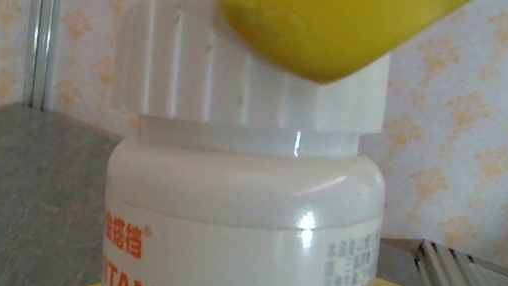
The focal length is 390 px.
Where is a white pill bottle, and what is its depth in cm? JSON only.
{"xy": [245, 199], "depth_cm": 5.2}
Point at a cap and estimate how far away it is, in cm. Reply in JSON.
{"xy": [185, 68], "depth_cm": 5.4}
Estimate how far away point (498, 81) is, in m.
0.549
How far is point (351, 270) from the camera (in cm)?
5.9
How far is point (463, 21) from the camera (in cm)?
53.7
